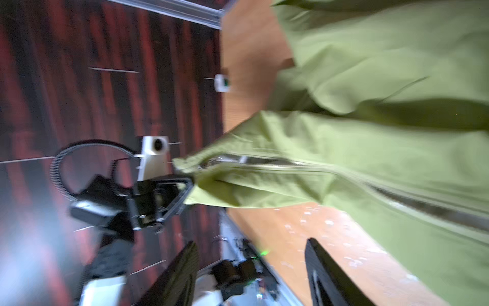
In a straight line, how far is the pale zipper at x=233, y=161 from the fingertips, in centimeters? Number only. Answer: 19.4
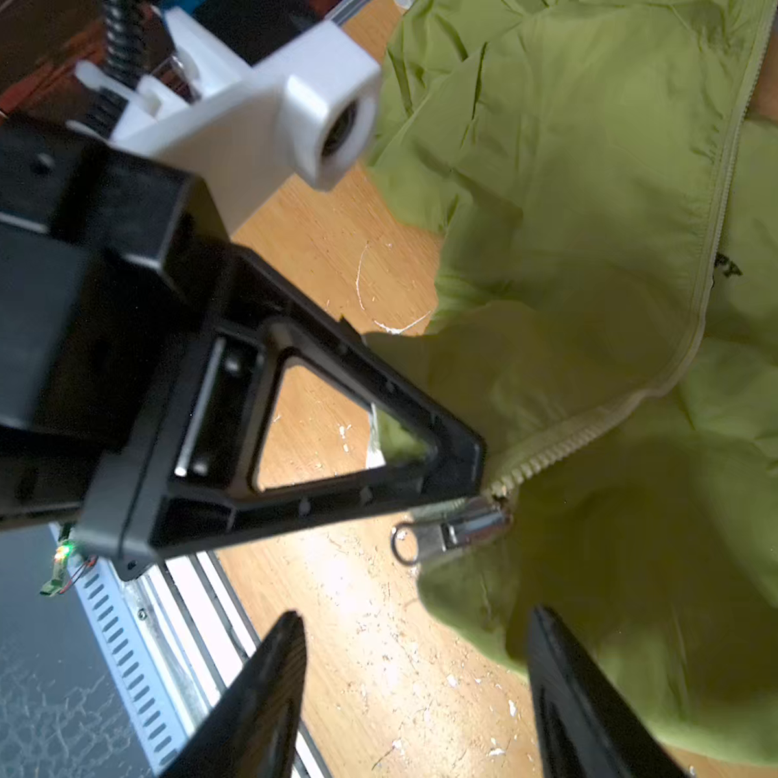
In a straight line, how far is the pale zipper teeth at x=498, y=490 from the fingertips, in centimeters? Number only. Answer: 4.2
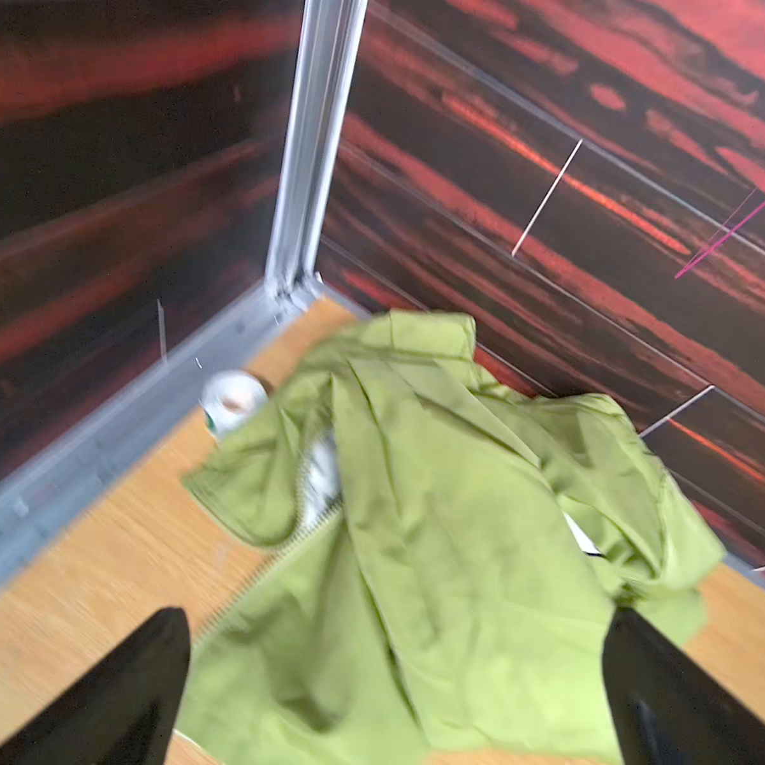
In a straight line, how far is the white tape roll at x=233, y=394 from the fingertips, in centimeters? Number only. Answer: 32.6
